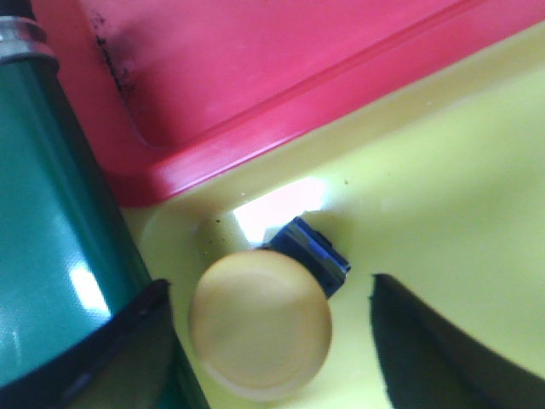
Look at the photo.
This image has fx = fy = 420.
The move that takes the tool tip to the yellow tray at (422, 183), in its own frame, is 5.9 cm right, 1.5 cm up and 6.5 cm forward.
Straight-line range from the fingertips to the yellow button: 1.1 cm.
